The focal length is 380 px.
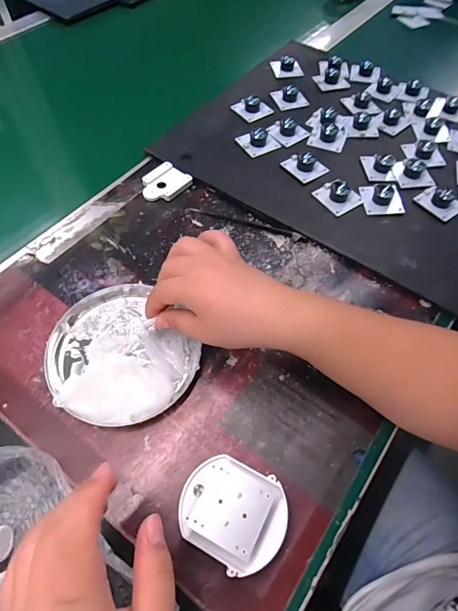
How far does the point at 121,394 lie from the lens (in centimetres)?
30.0

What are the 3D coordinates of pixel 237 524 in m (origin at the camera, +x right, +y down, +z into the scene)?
(0.005, 0.136, 0.236)

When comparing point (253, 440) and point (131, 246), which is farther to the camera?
point (131, 246)

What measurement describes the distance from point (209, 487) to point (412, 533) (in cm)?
32.8

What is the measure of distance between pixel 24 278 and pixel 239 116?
34.4 cm

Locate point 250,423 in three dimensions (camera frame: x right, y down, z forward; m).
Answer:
(0.017, 0.096, 0.310)

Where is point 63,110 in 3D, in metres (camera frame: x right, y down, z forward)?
(-0.365, -0.431, 0.843)

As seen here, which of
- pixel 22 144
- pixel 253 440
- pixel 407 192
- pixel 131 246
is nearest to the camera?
pixel 253 440

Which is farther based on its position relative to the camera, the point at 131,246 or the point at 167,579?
the point at 131,246

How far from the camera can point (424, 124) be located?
1.656 ft

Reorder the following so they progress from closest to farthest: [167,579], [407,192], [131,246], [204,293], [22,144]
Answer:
[167,579] → [204,293] → [131,246] → [407,192] → [22,144]

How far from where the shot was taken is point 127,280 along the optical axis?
379mm

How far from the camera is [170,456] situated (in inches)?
11.67

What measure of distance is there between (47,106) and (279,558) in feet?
3.00

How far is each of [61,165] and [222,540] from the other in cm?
90.9

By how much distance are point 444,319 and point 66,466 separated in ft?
1.16

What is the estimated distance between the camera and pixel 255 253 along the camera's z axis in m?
0.40

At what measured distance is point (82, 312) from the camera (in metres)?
0.36

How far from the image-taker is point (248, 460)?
0.969 feet

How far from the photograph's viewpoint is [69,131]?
87.6 centimetres

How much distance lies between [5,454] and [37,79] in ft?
2.60

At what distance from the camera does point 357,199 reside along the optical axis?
43.0cm

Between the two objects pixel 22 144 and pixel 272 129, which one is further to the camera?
pixel 22 144
